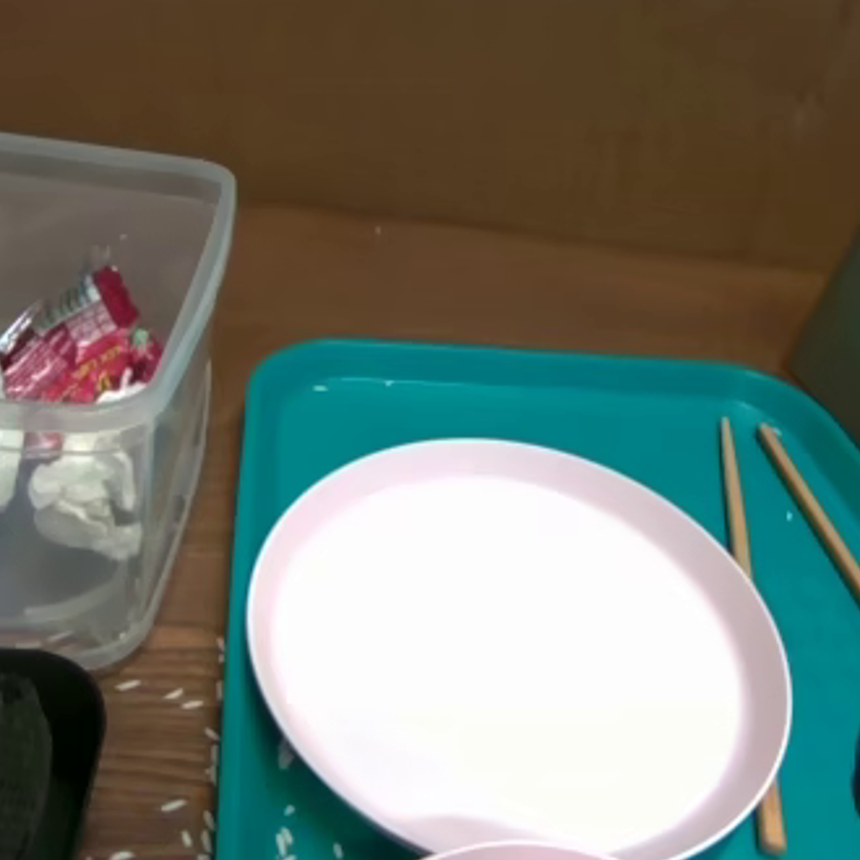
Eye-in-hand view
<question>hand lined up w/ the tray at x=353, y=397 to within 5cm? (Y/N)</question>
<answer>N</answer>
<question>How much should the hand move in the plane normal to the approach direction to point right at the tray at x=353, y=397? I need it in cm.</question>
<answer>5cm left / 10cm down</answer>
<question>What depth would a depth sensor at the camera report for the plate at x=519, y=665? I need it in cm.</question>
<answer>roughly 30cm</answer>
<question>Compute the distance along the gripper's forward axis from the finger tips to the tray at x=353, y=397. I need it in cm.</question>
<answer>roughly 31cm</answer>
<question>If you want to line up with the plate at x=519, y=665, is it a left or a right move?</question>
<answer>right</answer>
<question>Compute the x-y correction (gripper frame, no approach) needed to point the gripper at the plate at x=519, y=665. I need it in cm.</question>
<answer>2cm right / 13cm down</answer>
